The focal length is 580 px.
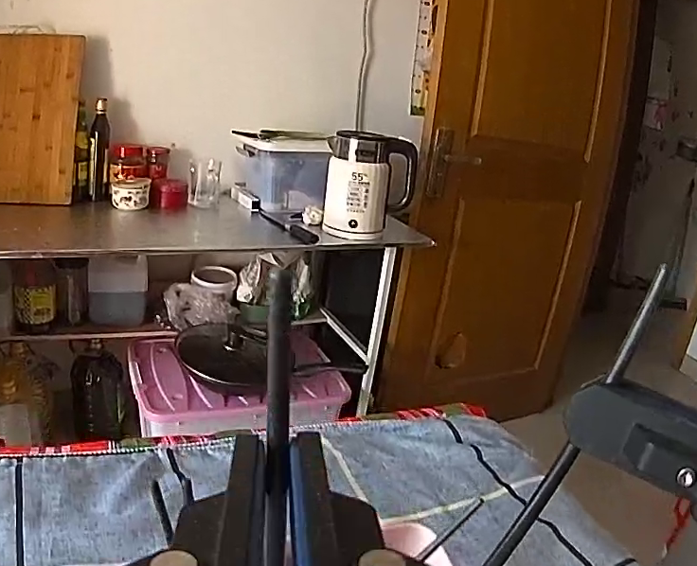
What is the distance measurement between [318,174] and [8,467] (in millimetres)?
1091

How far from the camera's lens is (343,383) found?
1.469 metres

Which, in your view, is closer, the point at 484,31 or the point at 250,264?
the point at 484,31

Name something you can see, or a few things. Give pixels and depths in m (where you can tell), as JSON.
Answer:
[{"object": "thin black chopstick", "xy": [276, 368]}, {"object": "upright bamboo cutting board", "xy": [21, 118], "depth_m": 1.221}, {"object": "steel bench", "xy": [167, 228], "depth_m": 1.249}, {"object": "brown wooden door", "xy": [517, 103], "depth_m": 1.515}, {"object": "white electric kettle", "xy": [362, 184], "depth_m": 1.279}]

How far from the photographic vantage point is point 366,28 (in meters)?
1.616

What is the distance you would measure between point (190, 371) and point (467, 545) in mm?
947

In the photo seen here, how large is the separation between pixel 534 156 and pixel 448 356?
2.121 feet

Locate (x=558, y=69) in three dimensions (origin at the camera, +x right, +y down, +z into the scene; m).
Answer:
(0.624, -0.616, 1.545)

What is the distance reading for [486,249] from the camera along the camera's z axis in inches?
65.02

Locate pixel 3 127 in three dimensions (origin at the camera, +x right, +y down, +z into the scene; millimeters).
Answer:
(-830, -392, 1208)

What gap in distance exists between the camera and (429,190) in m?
1.485

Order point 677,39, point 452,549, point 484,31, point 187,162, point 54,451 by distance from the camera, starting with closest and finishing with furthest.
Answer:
point 452,549 → point 54,451 → point 484,31 → point 187,162 → point 677,39

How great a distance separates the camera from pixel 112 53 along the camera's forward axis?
1324mm

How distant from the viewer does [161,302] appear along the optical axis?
1518mm

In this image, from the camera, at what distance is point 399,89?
1738 mm

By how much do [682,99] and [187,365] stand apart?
3532 millimetres

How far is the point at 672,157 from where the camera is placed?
11.104 ft

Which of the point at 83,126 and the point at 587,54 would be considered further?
the point at 587,54
